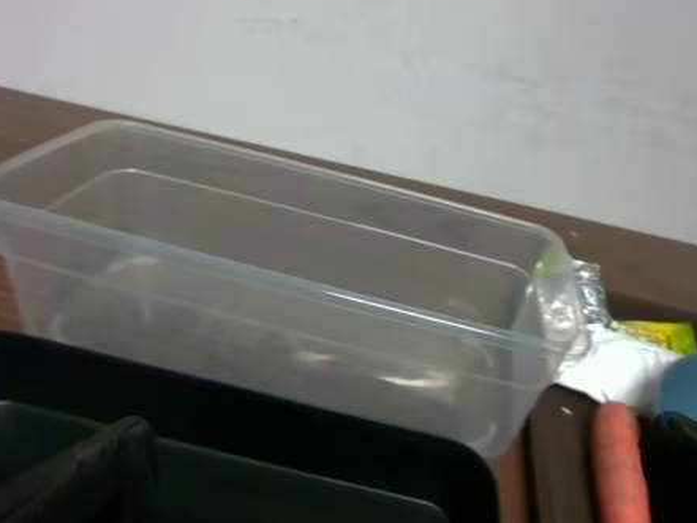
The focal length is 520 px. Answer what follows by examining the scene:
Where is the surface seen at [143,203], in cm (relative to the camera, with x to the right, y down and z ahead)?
(-14.6, -4.2, 38.6)

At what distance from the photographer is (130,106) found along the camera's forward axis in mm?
626

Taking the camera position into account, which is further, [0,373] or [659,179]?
[659,179]

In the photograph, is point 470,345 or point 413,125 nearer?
point 470,345

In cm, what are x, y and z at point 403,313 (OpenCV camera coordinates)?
(2.6, 2.4, 23.5)

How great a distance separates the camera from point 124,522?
3.50 inches

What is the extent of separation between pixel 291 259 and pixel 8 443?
194mm

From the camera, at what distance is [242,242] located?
38.7cm

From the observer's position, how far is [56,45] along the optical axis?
603mm

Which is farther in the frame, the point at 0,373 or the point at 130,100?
the point at 130,100

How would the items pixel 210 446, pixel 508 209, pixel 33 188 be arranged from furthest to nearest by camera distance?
pixel 508 209 → pixel 33 188 → pixel 210 446

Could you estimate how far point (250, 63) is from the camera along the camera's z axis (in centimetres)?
57.6

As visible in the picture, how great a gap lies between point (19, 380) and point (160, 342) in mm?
68

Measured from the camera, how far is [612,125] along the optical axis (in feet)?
1.770

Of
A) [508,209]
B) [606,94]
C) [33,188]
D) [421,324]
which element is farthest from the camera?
[508,209]

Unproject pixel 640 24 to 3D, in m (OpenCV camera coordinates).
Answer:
(0.294, -0.239, 0.485)

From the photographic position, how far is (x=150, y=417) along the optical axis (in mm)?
272

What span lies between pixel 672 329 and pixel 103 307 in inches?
15.98

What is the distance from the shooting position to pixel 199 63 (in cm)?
58.6

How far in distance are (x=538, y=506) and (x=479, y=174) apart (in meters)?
0.408

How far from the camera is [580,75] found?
0.519 m

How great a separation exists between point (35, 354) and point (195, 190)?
0.151 meters

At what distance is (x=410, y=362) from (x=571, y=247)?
1.160ft
